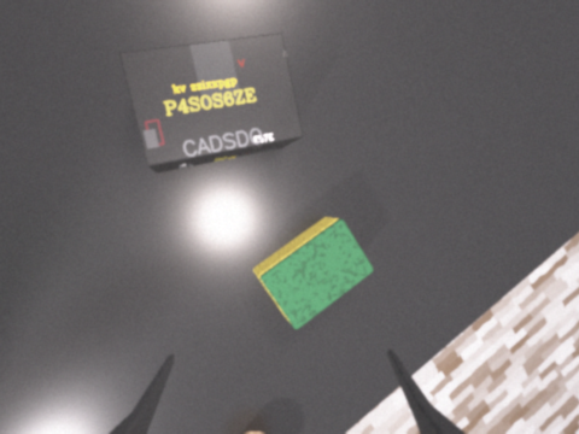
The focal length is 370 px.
The spot at pixel (567, 180) is at a depth of 16.7 inches.
Of the sponge at (314, 270) and the spot at pixel (433, 362), the one sitting further away is the spot at pixel (433, 362).
In the real scene, the sponge at (314, 270) and the spot at pixel (567, 180) are separated by 13.0 inches, point to point.
